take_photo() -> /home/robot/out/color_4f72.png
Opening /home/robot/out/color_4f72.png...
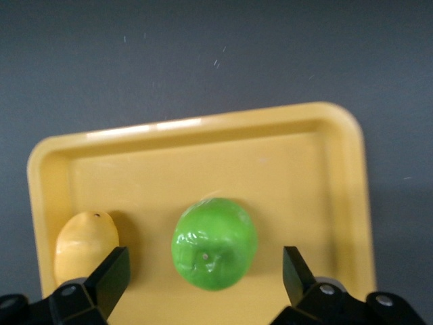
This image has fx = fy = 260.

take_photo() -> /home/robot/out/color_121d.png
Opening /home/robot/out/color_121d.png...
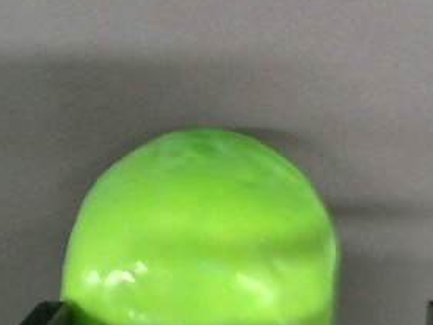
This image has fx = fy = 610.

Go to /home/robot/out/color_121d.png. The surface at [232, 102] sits 19.5 cm from the camera.
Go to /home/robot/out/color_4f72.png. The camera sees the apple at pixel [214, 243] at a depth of 19.6 cm.
